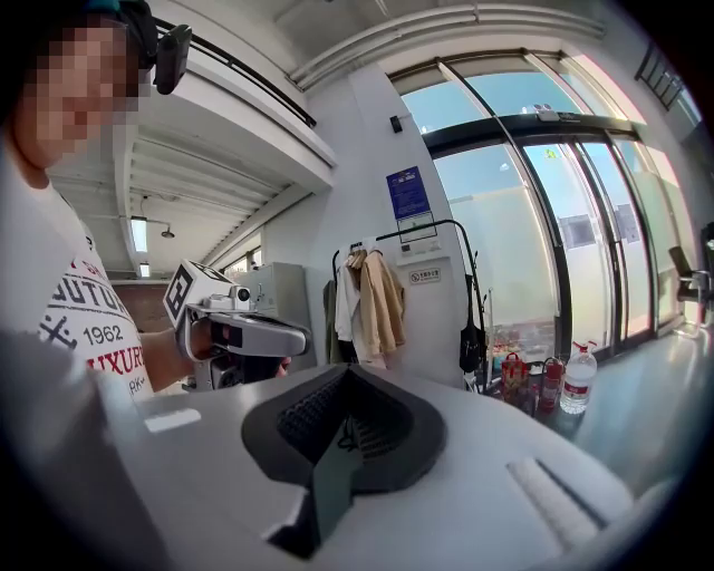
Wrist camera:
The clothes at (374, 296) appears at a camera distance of 1.05 meters.
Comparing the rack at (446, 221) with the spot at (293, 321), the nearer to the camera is the rack at (446, 221).
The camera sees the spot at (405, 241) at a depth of 1.35 meters.
